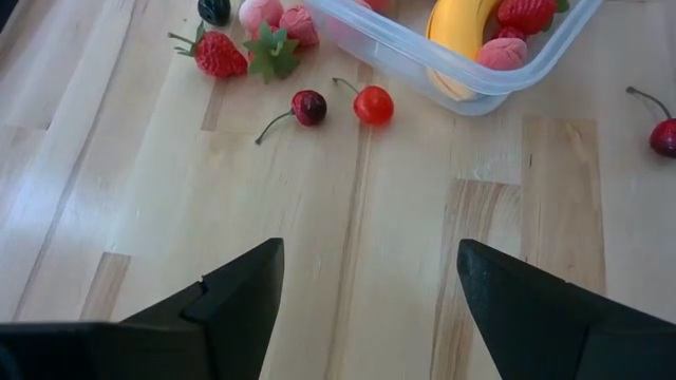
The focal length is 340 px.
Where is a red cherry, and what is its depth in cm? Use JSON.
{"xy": [374, 105], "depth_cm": 21.3}
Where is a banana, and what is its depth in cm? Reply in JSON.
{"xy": [458, 16], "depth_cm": 20.6}
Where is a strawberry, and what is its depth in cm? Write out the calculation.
Location: (219, 58)
Opposite edges: (198, 66), (222, 34)
Apparent size = sqrt((222 - 198)^2 + (66 - 34)^2) = 40 px
Physical size: about 2.8 cm
Depth = focal length * physical size / apparent size = 340 * 2.8 / 40 = 23.8 cm
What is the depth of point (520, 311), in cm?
7.5
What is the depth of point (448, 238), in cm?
20.1
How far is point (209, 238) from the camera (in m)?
0.221
